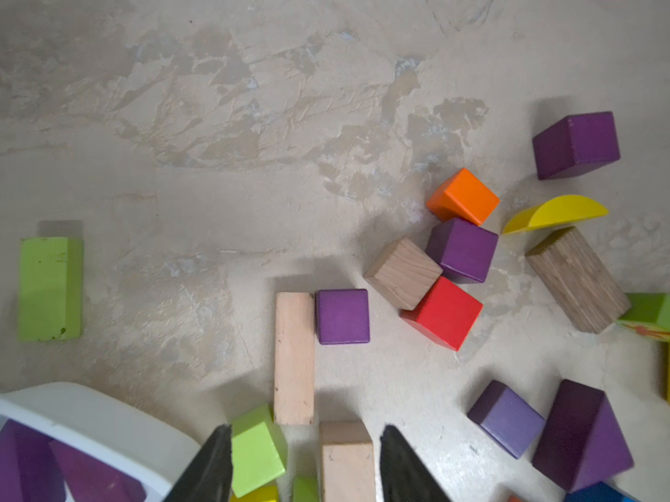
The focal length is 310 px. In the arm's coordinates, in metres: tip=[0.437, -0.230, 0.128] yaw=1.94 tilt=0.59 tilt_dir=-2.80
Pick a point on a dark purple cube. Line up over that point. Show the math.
Dark purple cube: pixel (460, 247)
Spot straight below the gripper: (304, 375)
Error right in the picture ≈ 0.089 m
Error up in the picture ≈ 0.070 m
Picture right, in the arm's axes = (cos(yaw), sin(yaw)) = (cos(1.94), sin(1.94)) = (-0.361, 0.933)
Picture up, in the arm's axes = (-sin(yaw), cos(yaw)) = (-0.933, -0.361)
Move = error right × picture right + error up × picture up = 0.089 × (-0.361, 0.933) + 0.070 × (-0.933, -0.361) = (-0.097, 0.058) m
New position = tip + move = (0.437, -0.230) + (-0.097, 0.058) = (0.340, -0.172) m
Length of the move = √((-0.097)² + 0.058²) = 0.113 m
Lined up before the move (within 0.02 m)? 0.113 ≥ 0.02, so no
